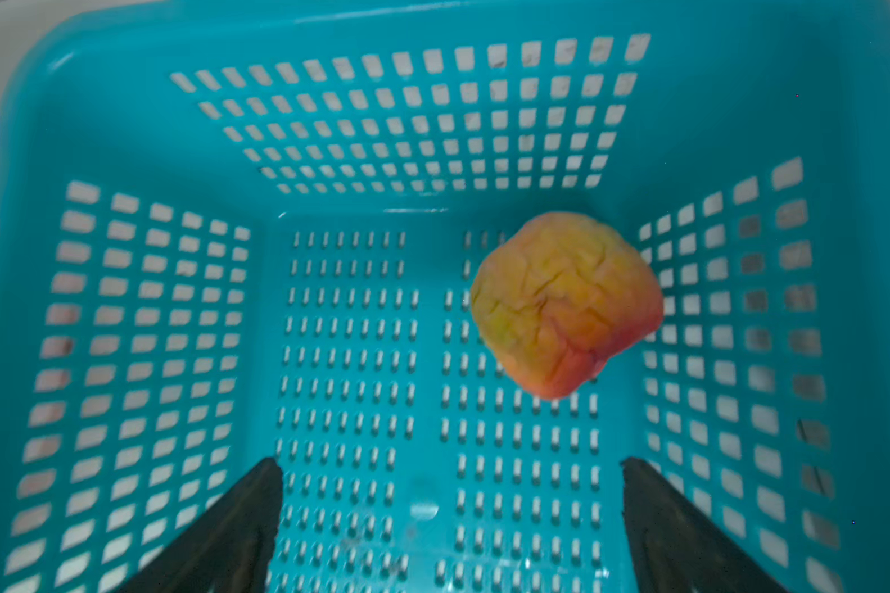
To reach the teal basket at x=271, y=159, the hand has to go left.
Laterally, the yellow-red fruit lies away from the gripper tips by 0.041 m right.
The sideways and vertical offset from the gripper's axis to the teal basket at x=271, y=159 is 0.085 m left and 0.050 m up.
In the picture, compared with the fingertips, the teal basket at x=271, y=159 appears higher.
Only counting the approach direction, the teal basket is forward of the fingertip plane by 0.120 m.
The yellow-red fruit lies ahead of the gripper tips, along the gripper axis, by 0.049 m.
